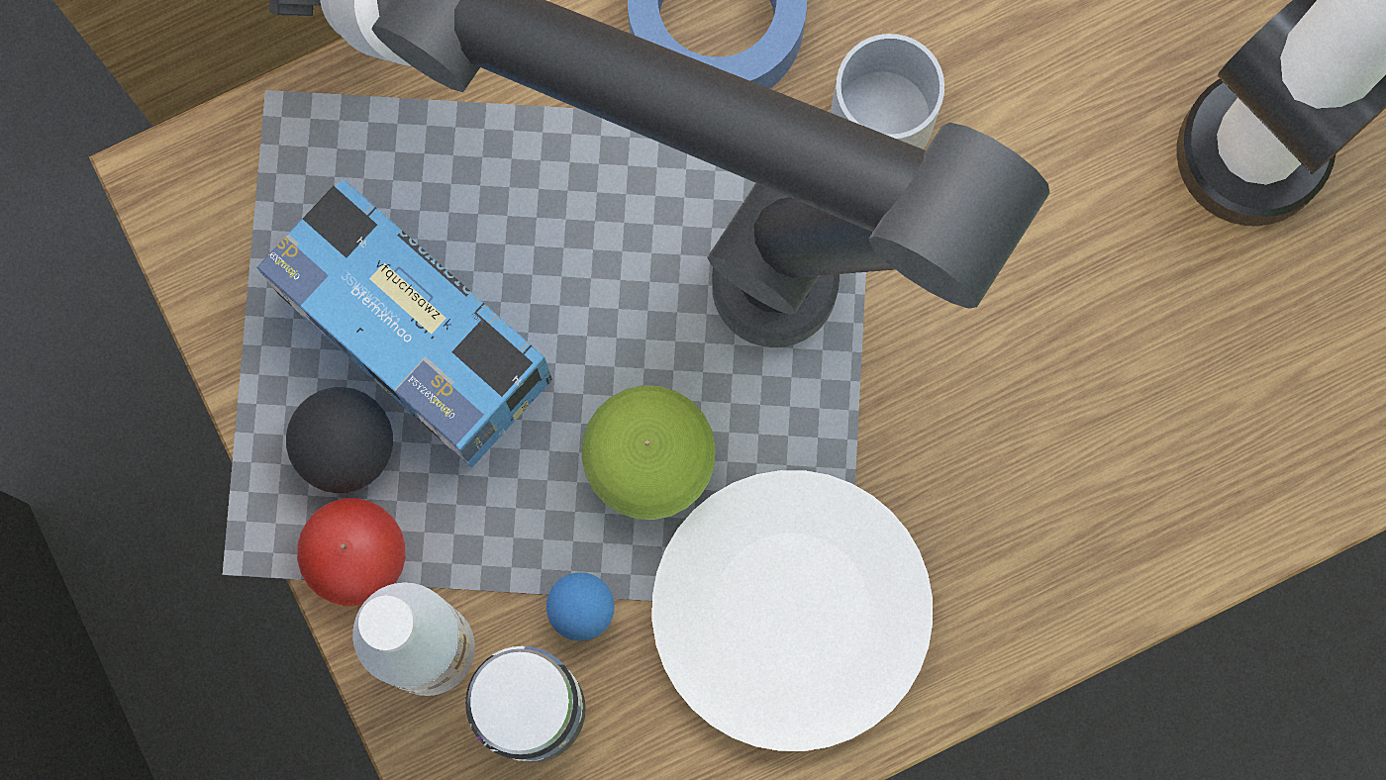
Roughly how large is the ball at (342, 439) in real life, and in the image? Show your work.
Real size ≈ 6.5 cm
Edge pixels: (286, 439), (392, 439)
Size in the image = 392 - 286 = 106 px
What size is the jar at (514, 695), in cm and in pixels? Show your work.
Real size ≈ 7.2 cm
Edge pixels: (482, 663), (567, 748)
Size in the image = √((567 - 482)² + (748 - 663)²) = 120 px
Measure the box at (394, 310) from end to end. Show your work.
Real size ≈ 18.1 cm
Edge pixels: (298, 224), (515, 419)
Size in the image = √((515 - 298)² + (419 - 224)²) = 292 px
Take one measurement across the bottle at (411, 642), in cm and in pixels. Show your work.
Real size ≈ 5.8 cm
Edge pixels: (391, 684), (437, 594)
Size in the image = √((437 - 391)² + (684 - 594)²) = 101 px
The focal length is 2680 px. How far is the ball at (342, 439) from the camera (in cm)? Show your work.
Distance from the camera = focal length × real size / size in the image = 2680 × 6.5 / 106 = 164.3 cm
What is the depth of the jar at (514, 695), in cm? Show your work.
Distance from the camera = focal length × real size / size in the image = 2680 × 7.2 / 120 = 160.8 cm
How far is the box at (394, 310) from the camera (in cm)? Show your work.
Distance from the camera = focal length × real size / size in the image = 2680 × 18.1 / 292 = 166.1 cm
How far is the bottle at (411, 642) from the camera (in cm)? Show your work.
Distance from the camera = focal length × real size / size in the image = 2680 × 5.8 / 101 = 153.9 cm
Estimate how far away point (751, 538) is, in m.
1.699
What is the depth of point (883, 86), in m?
1.746
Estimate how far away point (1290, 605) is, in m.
2.644
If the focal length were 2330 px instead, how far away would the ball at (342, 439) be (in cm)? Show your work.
Distance from the camera = focal length × real size / size in the image = 2330 × 6.5 / 106 = 142.9 cm
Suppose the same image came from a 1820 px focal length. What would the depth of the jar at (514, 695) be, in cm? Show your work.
Distance from the camera = focal length × real size / size in the image = 1820 × 7.2 / 120 = 109.2 cm
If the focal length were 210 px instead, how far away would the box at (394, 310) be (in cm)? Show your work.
Distance from the camera = focal length × real size / size in the image = 210 × 18.1 / 292 = 13.0 cm
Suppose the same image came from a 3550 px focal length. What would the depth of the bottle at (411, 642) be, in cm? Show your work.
Distance from the camera = focal length × real size / size in the image = 3550 × 5.8 / 101 = 203.9 cm
